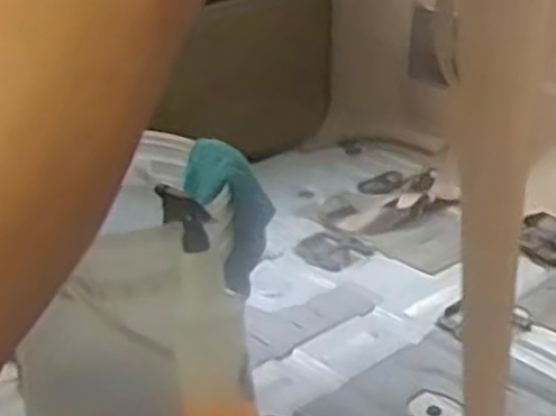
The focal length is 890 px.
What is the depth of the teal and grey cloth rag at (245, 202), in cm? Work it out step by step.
Endpoints: (189, 153), (250, 288)
Physical size ≈ 19.3 cm
Apparent size = sqrt((250 - 189)^2 + (288 - 153)^2) = 148 px
Distance from the camera = focal length * physical size / apparent size = 890 * 19.3 / 148 = 116.1 cm
